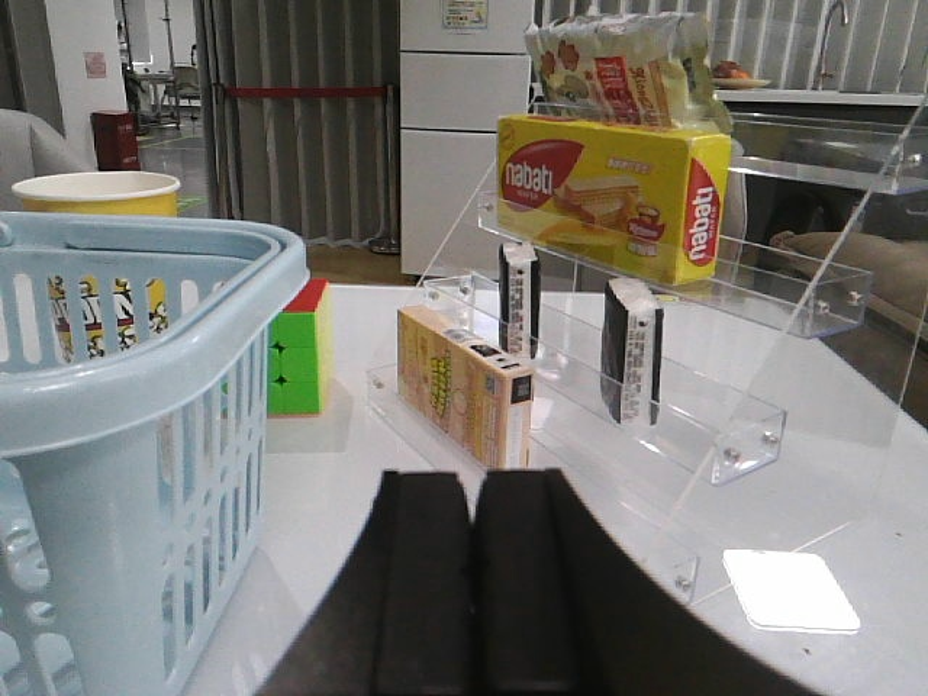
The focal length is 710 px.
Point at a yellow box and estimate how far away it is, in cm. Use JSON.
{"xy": [624, 196], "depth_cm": 47.1}
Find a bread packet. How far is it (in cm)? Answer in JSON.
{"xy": [624, 68], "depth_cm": 49.7}
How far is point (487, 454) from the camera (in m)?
0.494
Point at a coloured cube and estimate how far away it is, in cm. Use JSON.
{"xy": [300, 329], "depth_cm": 55.7}
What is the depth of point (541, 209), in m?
0.546
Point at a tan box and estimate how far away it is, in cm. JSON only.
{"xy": [469, 384], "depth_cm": 50.1}
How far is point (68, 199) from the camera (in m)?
0.517
